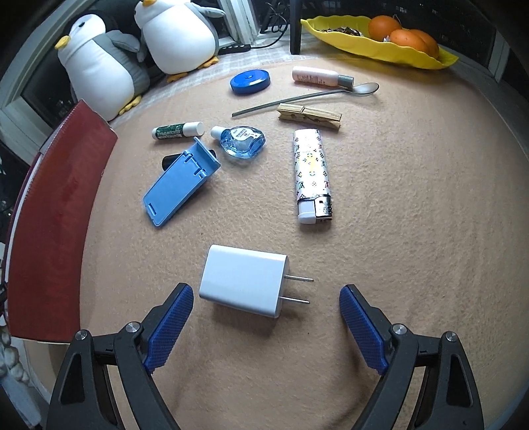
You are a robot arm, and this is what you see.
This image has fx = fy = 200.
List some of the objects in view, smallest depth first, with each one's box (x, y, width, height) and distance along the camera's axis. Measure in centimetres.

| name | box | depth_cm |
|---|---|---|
| white power adapter | [199, 244, 114, 74] | 10.6 |
| patterned lighter | [293, 129, 39, 95] | 12.9 |
| small blue bottle | [211, 126, 54, 33] | 15.1 |
| wooden clothespin | [277, 104, 65, 26] | 15.6 |
| metal spoon | [231, 82, 149, 35] | 16.0 |
| green lip balm tube | [151, 122, 54, 18] | 17.8 |
| blue bottle cap | [230, 69, 40, 26] | 19.2 |

